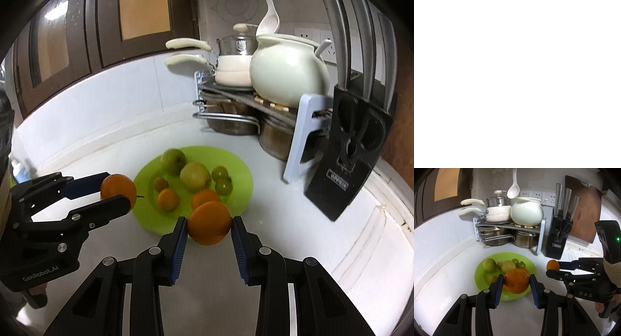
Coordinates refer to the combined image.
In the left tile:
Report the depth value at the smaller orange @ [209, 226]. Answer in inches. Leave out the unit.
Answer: 4.2
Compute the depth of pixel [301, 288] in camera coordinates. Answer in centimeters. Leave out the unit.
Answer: 5.3
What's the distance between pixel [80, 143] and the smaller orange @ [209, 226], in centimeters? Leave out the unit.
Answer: 55.0
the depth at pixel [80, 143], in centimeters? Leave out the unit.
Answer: 40.4
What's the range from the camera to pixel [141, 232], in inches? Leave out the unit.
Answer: 8.9
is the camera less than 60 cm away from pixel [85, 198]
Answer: Yes
